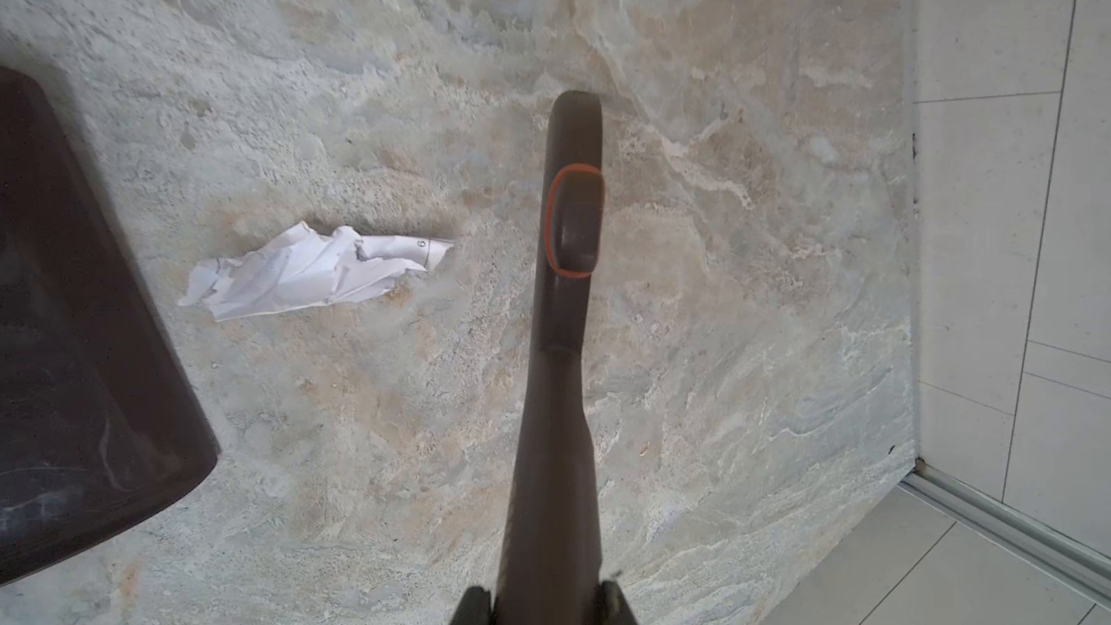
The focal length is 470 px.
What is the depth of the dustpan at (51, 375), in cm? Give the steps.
Real span ≈ 17.8 cm
Edges: (51, 107), (51, 565)
Span in pixels = 565 - 107 = 458 px
Distance from the camera = focal length × real span / span in pixels = 470 × 17.8 / 458 = 18.3 cm
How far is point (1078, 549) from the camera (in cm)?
49.9
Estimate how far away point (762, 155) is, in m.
0.32
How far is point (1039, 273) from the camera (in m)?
0.39
